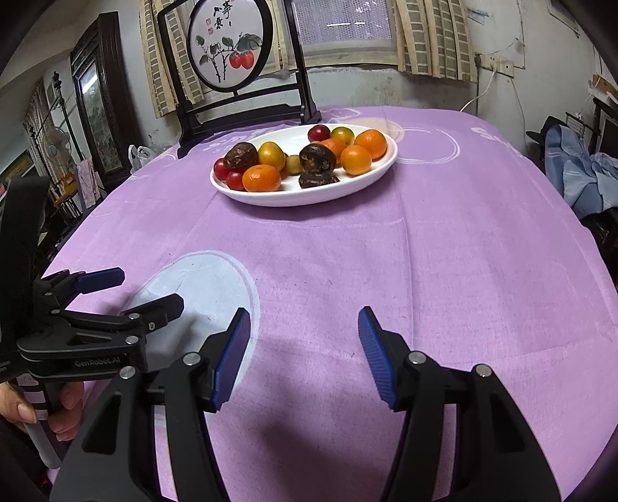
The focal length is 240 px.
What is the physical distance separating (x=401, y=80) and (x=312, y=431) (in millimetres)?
1180

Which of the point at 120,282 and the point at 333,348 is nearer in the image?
the point at 333,348

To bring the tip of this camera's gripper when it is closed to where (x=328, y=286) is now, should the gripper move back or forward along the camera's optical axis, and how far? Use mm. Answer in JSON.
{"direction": "forward", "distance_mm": 48}

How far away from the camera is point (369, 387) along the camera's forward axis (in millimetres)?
118

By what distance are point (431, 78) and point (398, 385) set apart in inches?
46.30

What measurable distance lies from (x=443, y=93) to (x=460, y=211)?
990 millimetres

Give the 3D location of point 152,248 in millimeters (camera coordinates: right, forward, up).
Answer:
(-192, 253, 6)

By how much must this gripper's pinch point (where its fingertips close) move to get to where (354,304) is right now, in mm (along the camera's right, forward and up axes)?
(33, 33, 0)

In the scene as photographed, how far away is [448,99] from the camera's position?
30.39 inches

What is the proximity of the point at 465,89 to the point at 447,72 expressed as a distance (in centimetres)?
21.6

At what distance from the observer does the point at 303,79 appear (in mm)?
404

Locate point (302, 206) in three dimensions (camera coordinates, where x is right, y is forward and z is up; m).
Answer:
(-0.005, 0.257, 0.051)

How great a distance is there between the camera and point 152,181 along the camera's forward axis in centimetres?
42.0

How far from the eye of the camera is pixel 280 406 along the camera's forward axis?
0.388 ft

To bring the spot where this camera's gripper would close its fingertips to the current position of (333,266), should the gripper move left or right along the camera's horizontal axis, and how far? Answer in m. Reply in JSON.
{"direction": "right", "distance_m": 0.021}

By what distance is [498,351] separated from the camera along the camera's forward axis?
0.346 ft

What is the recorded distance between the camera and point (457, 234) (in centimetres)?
18.6

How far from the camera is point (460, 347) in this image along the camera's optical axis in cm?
11.8

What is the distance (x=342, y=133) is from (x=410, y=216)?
0.187 metres

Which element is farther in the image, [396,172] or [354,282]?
[396,172]

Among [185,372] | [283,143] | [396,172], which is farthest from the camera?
[283,143]

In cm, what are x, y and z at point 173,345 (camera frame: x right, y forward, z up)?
(-10.5, 15.6, -7.4)

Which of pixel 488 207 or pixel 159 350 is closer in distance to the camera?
pixel 159 350

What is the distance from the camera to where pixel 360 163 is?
0.260m

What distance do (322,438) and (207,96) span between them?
144.3 centimetres

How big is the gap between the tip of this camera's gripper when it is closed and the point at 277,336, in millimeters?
38

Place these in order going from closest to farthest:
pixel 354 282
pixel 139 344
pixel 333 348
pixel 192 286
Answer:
pixel 139 344 → pixel 333 348 → pixel 354 282 → pixel 192 286
